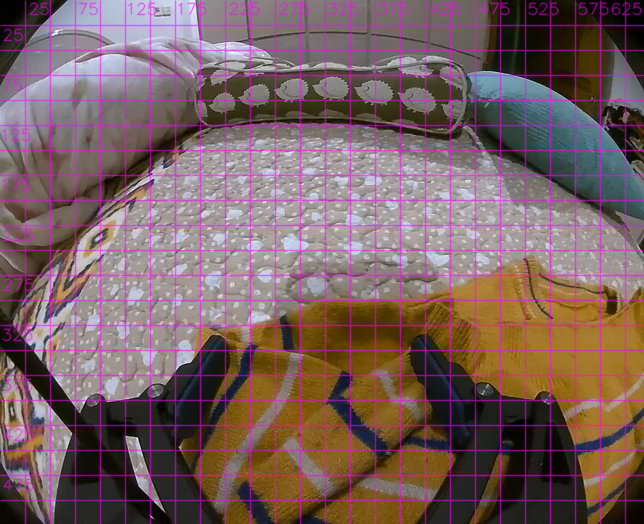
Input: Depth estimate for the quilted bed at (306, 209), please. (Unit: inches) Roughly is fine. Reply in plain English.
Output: Looks like 7 inches.
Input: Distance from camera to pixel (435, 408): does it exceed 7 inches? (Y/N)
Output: N
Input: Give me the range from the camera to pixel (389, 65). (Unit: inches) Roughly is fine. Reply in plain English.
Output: Somewhere near 9 inches.
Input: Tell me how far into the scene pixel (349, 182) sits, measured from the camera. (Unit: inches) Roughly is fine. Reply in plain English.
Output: Its depth is about 8 inches.
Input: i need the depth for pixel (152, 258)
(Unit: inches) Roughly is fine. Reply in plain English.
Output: About 6 inches from the camera.
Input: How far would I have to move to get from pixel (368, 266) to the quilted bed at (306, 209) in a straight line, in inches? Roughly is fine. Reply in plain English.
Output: roughly 3 inches
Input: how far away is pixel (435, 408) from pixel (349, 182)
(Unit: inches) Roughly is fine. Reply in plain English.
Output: Around 7 inches, point to point.
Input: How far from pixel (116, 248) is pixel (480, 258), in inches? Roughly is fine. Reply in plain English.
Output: roughly 12 inches
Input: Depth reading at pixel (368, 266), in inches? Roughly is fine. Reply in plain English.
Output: Depth: 6 inches.
